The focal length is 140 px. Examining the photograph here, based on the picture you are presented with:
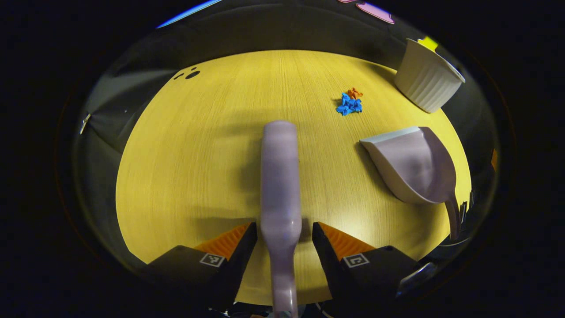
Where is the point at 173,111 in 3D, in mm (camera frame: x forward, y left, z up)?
(233, 250, 130)

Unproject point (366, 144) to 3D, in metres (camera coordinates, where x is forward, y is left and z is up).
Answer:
(0.183, -0.125, 0.029)

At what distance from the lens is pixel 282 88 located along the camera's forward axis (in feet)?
0.79

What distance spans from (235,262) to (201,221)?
0.383 feet

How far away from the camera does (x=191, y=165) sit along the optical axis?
18.5cm

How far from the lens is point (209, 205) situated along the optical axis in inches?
6.45

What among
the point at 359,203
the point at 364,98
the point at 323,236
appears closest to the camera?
the point at 323,236

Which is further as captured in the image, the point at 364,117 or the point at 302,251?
the point at 364,117

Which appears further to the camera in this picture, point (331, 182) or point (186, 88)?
point (186, 88)

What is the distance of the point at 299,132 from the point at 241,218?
15.6cm

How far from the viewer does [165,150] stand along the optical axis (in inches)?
7.74

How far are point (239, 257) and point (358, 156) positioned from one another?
20.3 cm

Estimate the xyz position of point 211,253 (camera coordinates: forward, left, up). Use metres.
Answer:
(0.073, 0.053, -0.077)

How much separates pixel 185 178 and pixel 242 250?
0.15 metres

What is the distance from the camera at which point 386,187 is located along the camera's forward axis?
168mm

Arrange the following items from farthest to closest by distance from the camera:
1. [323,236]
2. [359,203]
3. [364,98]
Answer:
[364,98], [359,203], [323,236]

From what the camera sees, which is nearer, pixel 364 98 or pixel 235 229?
pixel 235 229

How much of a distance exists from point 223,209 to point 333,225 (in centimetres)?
14.3

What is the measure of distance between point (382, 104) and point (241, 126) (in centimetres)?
30.0

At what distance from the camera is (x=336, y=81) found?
0.25 meters

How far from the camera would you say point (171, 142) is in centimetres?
20.2

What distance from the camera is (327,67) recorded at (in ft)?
0.91

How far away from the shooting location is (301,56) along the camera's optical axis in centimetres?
30.0
